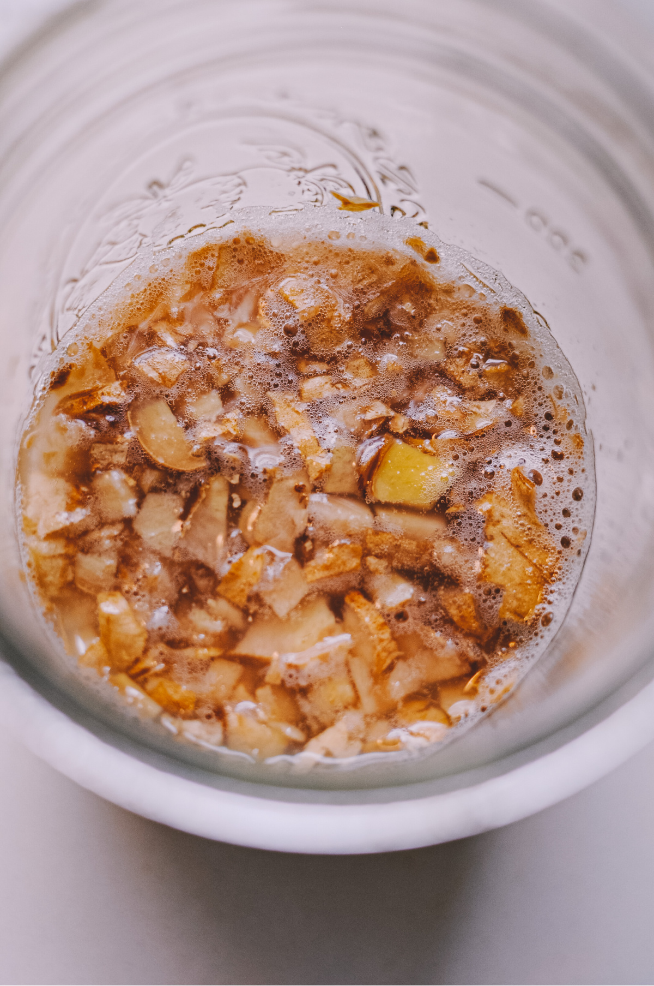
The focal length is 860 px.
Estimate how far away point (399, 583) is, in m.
0.120
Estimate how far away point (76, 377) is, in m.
0.126
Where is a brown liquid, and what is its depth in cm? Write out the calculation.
Position in the image: (303, 498)
Opposite edges: (24, 514), (583, 482)
Span in pixels = √((583 − 24)² + (514 − 482)²) = 560 px
True span ≈ 8.0 cm
Distance from the camera = focal length × true span / span in pixels = 860 × 8.0 / 560 = 12.3 cm
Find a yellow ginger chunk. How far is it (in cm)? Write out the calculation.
Position in the image: (516, 549)
Opposite edges: (512, 470), (522, 620)
Span in pixels = √((522 − 512)² + (620 − 470)²) = 150 px
True span ≈ 2.1 cm
Distance from the camera = focal length × true span / span in pixels = 860 × 2.1 / 150 = 12.0 cm
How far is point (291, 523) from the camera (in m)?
0.121
